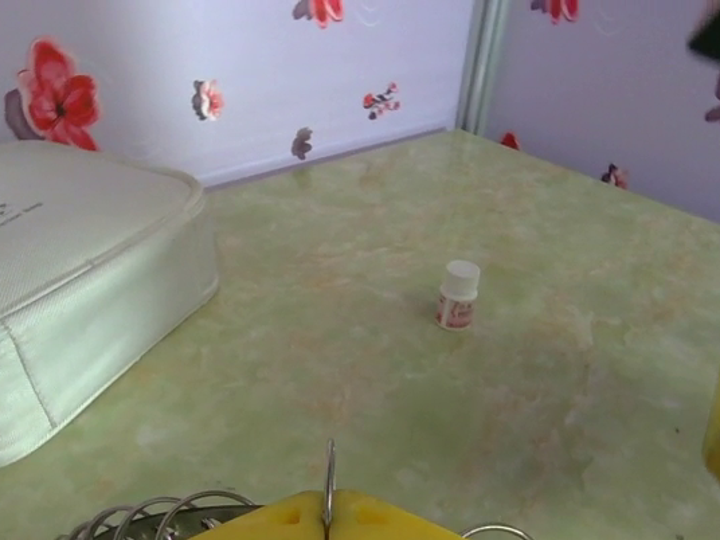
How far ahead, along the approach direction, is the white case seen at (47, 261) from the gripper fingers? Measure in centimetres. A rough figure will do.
23 centimetres
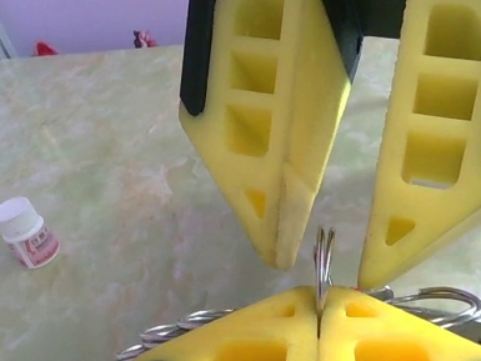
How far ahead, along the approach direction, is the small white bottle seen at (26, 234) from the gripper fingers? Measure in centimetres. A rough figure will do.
20 centimetres
